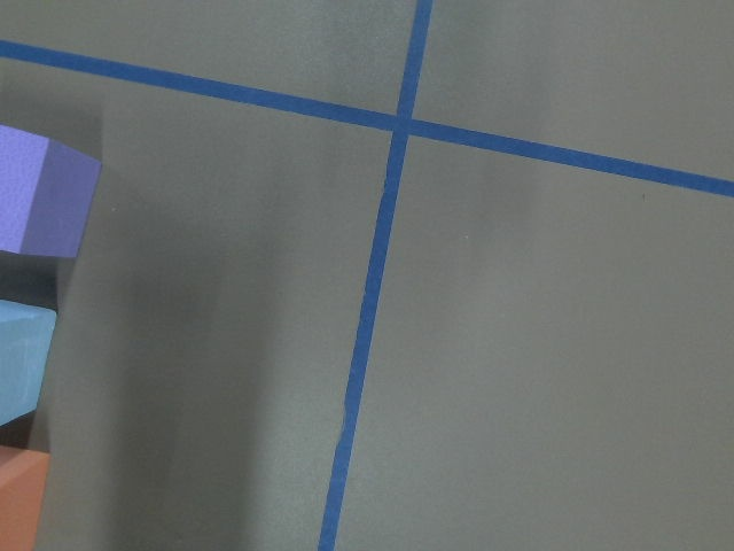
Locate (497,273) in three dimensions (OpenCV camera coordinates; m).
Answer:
(0.085, 0.000, 0.345)

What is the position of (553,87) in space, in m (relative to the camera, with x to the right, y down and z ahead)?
(0.122, -0.121, 0.346)

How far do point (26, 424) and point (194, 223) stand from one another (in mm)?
162

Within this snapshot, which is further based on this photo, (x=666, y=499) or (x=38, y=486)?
(x=666, y=499)

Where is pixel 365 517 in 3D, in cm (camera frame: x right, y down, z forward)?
(-0.1, 15.7, 34.1)

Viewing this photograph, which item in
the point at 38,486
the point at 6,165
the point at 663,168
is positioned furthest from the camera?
the point at 663,168

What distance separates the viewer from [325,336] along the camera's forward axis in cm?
33.8

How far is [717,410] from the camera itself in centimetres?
35.6

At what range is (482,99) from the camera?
34.3cm

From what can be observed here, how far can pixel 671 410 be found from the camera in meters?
0.353

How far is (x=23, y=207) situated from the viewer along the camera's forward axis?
26.7 cm

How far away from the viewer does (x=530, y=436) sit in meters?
0.347

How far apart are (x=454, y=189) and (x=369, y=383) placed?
13.6 centimetres

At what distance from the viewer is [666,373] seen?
353mm

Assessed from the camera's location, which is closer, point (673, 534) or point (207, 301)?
point (207, 301)

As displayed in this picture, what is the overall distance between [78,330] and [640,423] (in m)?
0.368

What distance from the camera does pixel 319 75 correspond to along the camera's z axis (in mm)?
336

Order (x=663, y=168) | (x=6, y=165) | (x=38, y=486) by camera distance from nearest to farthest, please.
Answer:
(x=6, y=165) < (x=38, y=486) < (x=663, y=168)

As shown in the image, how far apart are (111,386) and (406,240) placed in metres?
0.206

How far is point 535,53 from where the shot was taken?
0.345 metres

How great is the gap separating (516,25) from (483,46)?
0.026 m
